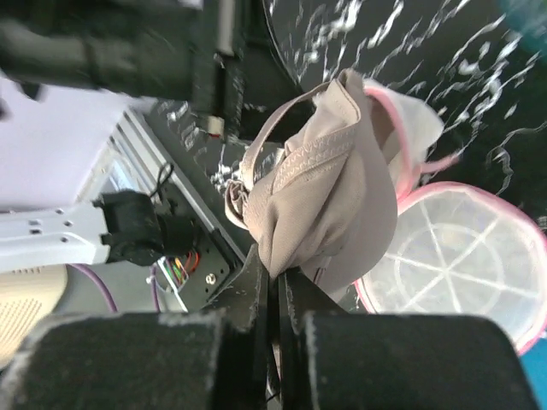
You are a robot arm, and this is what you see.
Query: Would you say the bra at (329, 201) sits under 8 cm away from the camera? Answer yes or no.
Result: No.
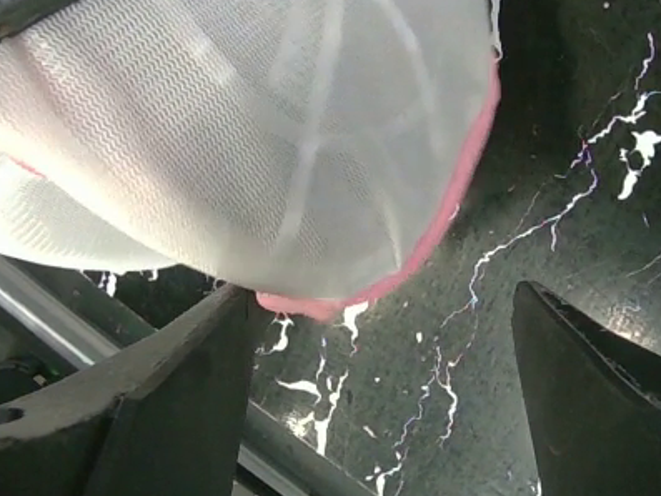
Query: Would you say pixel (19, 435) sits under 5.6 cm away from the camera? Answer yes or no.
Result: No.
